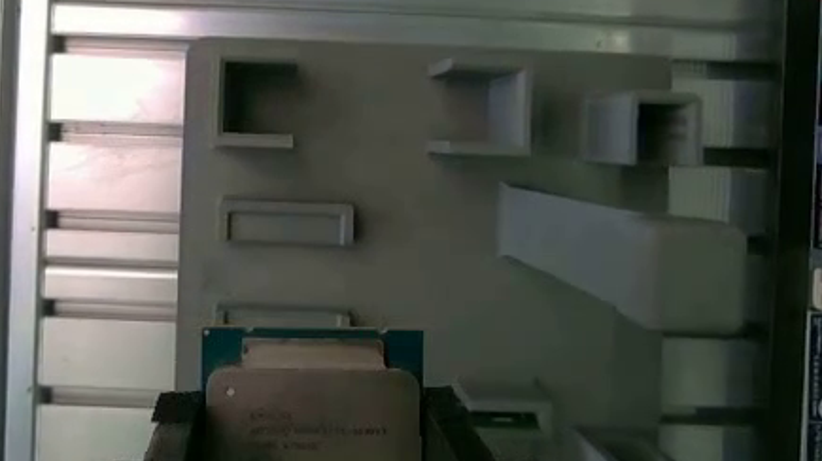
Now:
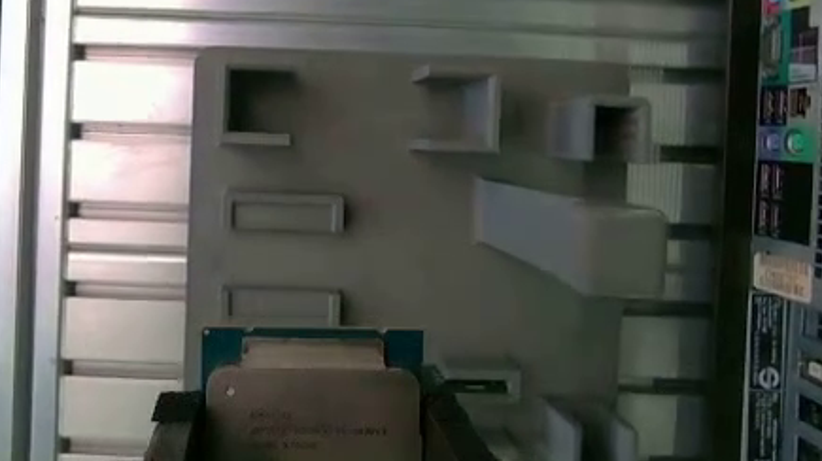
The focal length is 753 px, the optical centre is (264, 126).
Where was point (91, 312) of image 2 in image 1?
[71, 334]
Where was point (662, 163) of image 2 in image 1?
[706, 167]
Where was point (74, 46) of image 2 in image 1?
[53, 37]
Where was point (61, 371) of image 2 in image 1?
[38, 399]
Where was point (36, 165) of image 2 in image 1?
[10, 170]
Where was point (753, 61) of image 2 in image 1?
[811, 53]
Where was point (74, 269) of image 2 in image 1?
[52, 285]
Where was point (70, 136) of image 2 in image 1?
[48, 138]
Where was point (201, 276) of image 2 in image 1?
[193, 293]
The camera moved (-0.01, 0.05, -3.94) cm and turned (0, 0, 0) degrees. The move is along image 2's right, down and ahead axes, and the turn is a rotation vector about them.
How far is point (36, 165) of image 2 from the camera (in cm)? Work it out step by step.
In image 1: (10, 170)
Lens distortion: small
Without the rotation = (10, 170) rotated by (0, 0, 0) degrees = (10, 170)
Parallax in x = 10 - 36 = -26 px
Pixels from centre = 10 - 264 = -254 px
Depth = (focal length · move right - pixels from centre · move ahead) / parallax = (753 · (-0.01) - (-254) · (-3.94)) / (-26) = (-7.53 - 1000.76) / (-26) = -1008.29 / (-26) = 38.8 cm
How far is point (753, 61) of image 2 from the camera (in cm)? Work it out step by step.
In image 1: (811, 53)
Lens distortion: too large to triangulate
Depth by eye ≈ 36.2 cm
